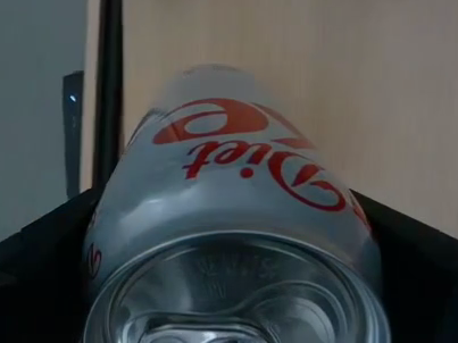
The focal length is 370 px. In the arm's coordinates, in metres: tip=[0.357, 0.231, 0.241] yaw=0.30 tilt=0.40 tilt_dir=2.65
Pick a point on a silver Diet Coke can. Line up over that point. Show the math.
Silver Diet Coke can: at (233, 251)
Where the gripper would land: (218, 205)
Gap right in the image ≈ 0.013 m
Gap up in the image ≈ 0.006 m (measured in the arm's xy plane; from this camera angle, the point appears below the landing spot)
Image right, in the arm's axes = (cos(yaw), sin(yaw)) = (cos(0.30), sin(0.30)) = (0.955, 0.296)
Image up, in the arm's axes = (-sin(yaw), cos(yaw)) = (-0.296, 0.955)
Move = gap right * image right + gap up * image up = 0.013 * (0.955, 0.296) + 0.006 * (-0.296, 0.955) = (0.011, 0.010) m
New position = tip + move = (0.357, 0.231) + (0.011, 0.010) = (0.368, 0.241) m
Distance to move = sqrt(0.011^2 + 0.010^2) = 0.015 m
Lined up to begin with (within 0.02 m)? 0.015 < 0.02, so yes
